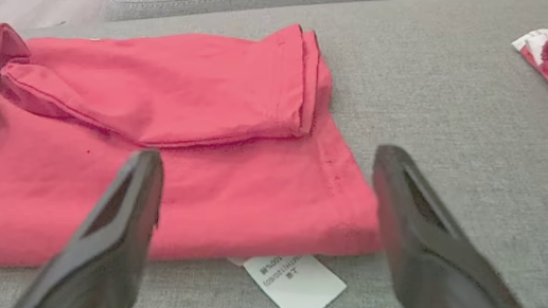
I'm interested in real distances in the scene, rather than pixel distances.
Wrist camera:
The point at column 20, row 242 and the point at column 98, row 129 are 7.5 centimeters apart.
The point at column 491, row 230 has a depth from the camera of 22.2 centimeters.
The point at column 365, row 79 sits 31.8 centimeters from the camera.
